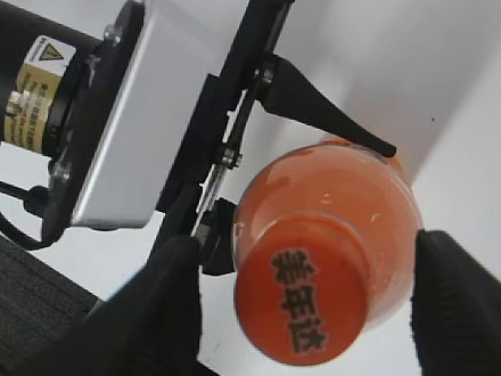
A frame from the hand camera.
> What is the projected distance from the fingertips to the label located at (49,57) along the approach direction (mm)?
127mm
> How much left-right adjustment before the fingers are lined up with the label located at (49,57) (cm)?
Left: 10.2cm
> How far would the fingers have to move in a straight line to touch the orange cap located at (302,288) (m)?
0.003m
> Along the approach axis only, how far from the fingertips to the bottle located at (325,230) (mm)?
7mm
